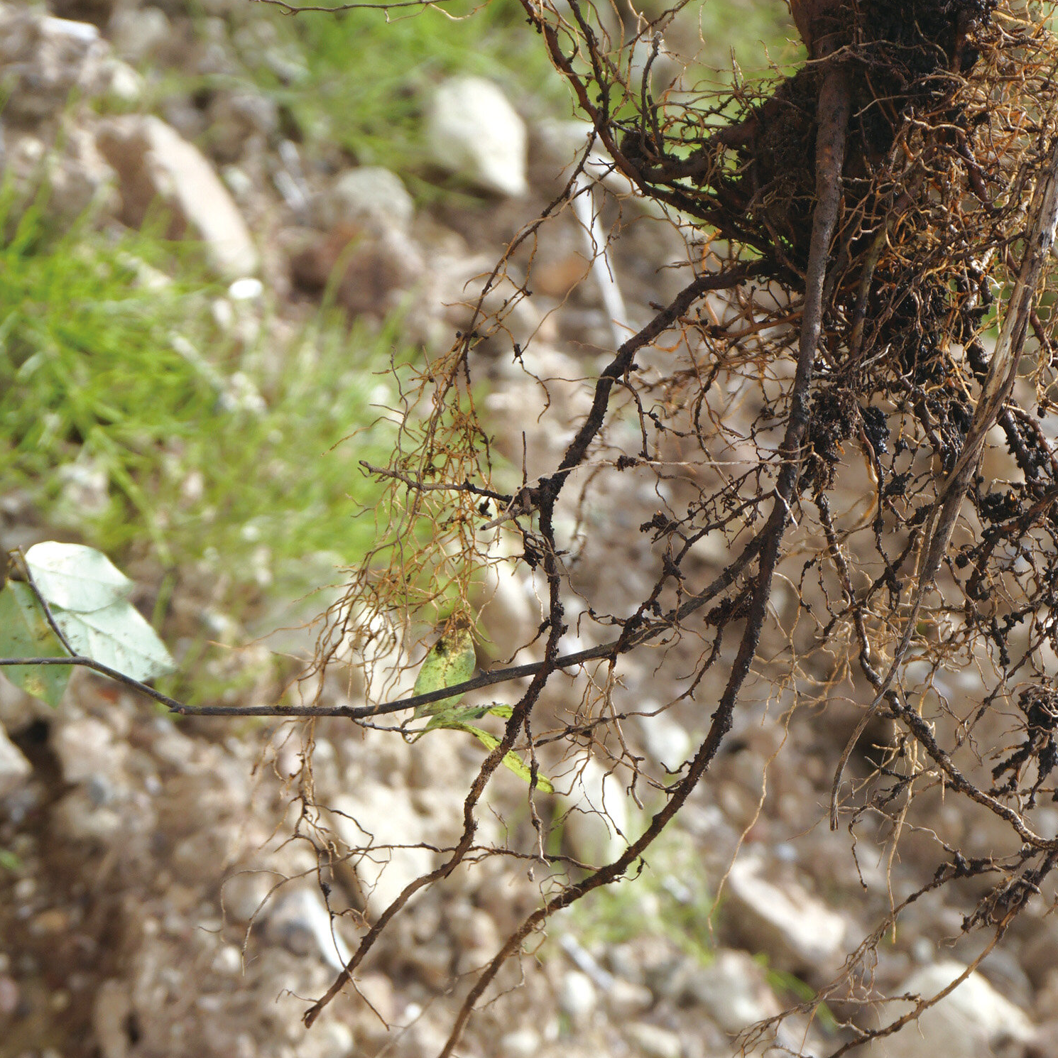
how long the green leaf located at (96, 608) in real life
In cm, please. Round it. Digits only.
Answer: 4
